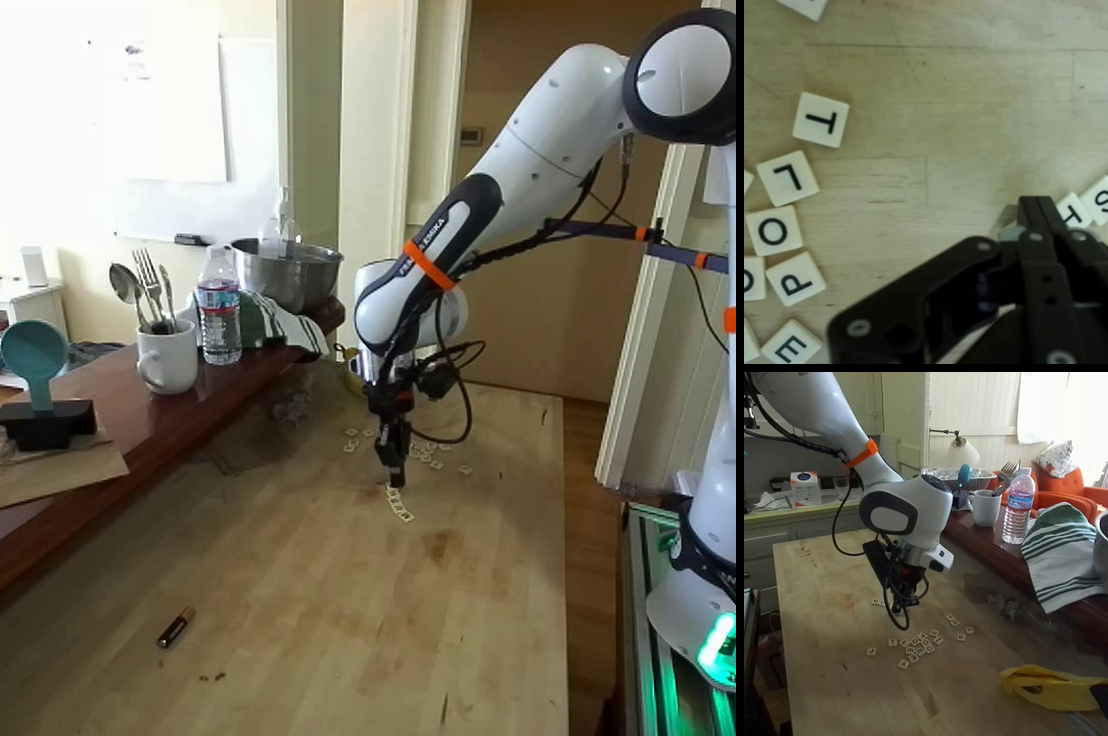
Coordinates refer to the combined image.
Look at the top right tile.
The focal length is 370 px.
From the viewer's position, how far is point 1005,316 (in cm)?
9.0

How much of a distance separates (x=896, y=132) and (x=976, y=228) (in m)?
0.06

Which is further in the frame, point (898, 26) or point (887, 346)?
point (898, 26)

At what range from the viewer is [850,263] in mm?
170

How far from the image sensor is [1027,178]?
171 mm

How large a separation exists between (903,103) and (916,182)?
1.36 inches

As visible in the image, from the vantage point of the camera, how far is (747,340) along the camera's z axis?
0.547 ft

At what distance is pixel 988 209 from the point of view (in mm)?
172

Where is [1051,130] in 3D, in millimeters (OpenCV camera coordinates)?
(59, -24, 168)

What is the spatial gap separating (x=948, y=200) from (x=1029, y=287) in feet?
0.27

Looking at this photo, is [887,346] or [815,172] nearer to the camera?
[887,346]

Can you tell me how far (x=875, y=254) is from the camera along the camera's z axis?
0.557 feet

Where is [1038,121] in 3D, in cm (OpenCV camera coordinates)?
(5.2, -2.8, 16.7)

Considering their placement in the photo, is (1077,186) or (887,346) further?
(1077,186)

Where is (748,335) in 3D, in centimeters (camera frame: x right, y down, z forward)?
(-7.5, 6.5, 16.7)

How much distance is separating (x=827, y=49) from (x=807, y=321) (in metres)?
0.12

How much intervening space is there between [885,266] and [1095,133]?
11.7 cm

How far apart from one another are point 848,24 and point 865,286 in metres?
0.11

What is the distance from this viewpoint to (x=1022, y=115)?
16.6cm

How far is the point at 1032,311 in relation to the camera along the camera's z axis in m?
0.08

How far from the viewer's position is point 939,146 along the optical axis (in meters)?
0.17
